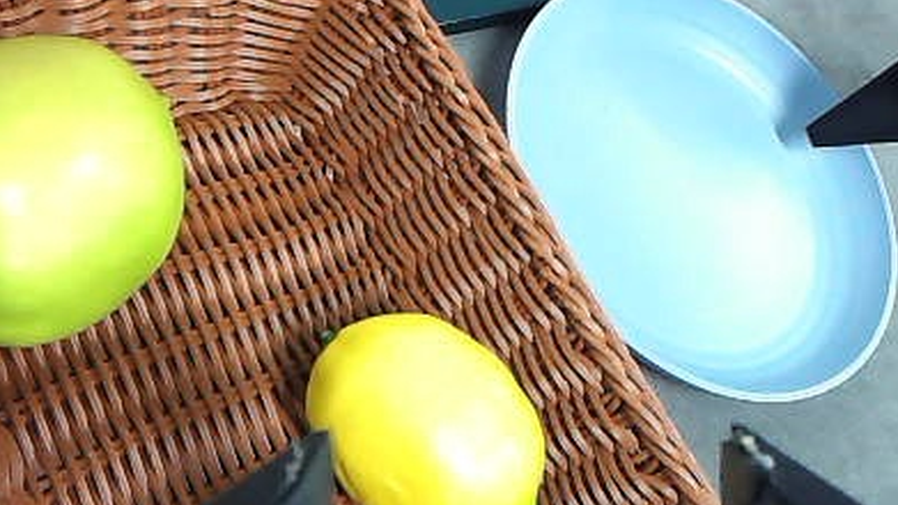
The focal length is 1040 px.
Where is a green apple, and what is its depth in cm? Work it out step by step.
Location: (26, 187)
Edge pixels: (22, 37), (22, 345)
Apparent span = 345 - 37 = 308 px
True span ≈ 7.8 cm
Depth = focal length · true span / apparent span = 1040 · 7.8 / 308 = 26.3 cm
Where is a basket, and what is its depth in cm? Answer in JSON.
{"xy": [350, 138], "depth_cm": 36.7}
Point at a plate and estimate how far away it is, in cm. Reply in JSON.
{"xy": [699, 196], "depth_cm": 46.5}
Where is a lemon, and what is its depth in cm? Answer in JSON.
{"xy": [428, 428], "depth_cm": 28.4}
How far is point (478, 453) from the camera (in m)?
0.28
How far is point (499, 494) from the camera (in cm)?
28.6
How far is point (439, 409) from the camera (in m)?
0.29
